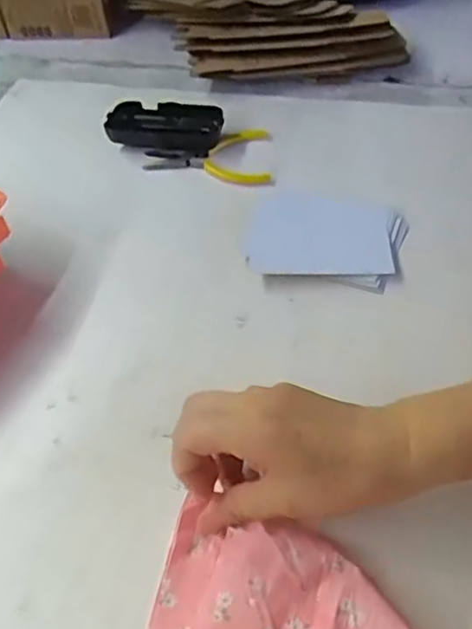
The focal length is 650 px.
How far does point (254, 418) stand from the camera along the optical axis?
341mm

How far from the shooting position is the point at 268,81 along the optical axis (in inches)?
27.25

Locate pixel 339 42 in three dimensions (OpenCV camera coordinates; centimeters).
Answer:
(10.9, -28.4, 67.5)

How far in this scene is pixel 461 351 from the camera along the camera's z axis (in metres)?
0.459

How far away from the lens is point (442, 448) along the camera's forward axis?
1.083 ft

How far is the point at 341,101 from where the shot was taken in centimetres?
67.4

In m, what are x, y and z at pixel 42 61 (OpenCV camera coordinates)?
(-0.220, -0.289, 0.770)

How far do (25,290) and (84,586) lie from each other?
0.255m

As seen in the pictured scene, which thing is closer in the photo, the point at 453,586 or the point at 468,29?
the point at 453,586

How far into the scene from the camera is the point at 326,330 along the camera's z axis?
48.3 cm

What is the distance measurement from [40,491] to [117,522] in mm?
53

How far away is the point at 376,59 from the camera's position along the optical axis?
2.227 ft

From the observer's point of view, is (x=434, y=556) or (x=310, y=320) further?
(x=310, y=320)

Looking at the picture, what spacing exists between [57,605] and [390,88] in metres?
0.574

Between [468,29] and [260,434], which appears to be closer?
[260,434]

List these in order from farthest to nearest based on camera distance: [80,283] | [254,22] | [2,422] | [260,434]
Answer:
[254,22]
[80,283]
[2,422]
[260,434]

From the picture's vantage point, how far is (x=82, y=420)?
443 millimetres

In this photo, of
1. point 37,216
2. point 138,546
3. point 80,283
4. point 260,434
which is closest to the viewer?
point 260,434

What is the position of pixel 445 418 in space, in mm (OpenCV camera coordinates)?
(110, 54, 330)

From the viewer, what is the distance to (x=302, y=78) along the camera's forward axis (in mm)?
690

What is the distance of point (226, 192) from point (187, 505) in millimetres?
308

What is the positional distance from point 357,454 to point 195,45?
1.740 ft

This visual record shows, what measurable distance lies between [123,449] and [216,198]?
259mm
